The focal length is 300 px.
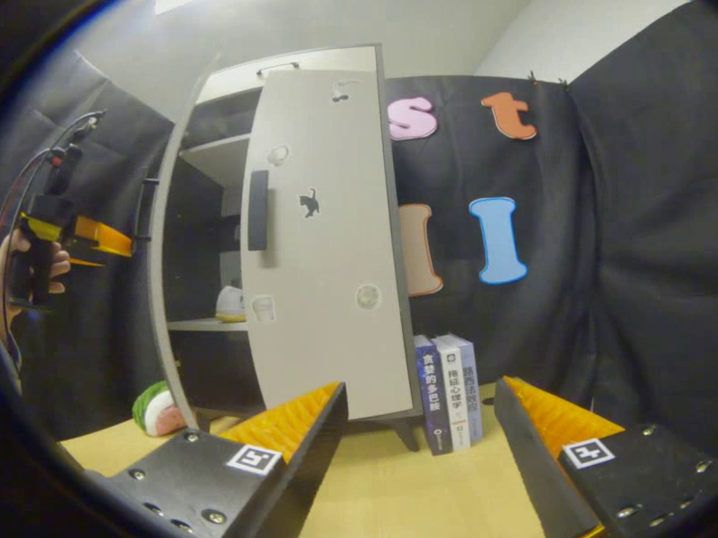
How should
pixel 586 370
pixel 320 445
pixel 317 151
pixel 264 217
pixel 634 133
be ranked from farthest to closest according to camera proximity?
pixel 586 370
pixel 634 133
pixel 317 151
pixel 264 217
pixel 320 445

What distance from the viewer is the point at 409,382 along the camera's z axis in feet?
1.46

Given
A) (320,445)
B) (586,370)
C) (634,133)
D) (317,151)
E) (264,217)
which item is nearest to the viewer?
(320,445)

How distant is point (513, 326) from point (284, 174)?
0.83m

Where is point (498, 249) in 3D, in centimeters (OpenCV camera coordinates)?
(43.9, -7.0, 83.7)

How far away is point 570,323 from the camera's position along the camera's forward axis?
0.81 metres

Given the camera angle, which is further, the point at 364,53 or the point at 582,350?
the point at 582,350

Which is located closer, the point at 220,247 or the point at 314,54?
the point at 314,54

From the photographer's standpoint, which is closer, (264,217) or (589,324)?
(264,217)

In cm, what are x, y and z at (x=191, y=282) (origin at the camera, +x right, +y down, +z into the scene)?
(-44.1, 3.9, 66.4)

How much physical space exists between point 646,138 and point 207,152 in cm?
133.8

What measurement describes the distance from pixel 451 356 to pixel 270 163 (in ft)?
1.68

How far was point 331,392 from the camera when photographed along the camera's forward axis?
137 millimetres

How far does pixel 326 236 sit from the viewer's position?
0.46 meters

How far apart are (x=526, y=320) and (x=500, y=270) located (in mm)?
214

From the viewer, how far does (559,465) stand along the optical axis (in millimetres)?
54

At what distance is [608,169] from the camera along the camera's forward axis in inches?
28.12

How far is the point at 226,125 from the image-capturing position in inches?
28.76

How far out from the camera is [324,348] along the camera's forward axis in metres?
0.44

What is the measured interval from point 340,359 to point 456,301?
0.54m

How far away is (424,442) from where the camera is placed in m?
0.48

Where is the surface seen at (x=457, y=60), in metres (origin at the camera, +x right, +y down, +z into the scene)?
(0.686, -1.945, 1.677)

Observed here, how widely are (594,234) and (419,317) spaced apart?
75.0 centimetres
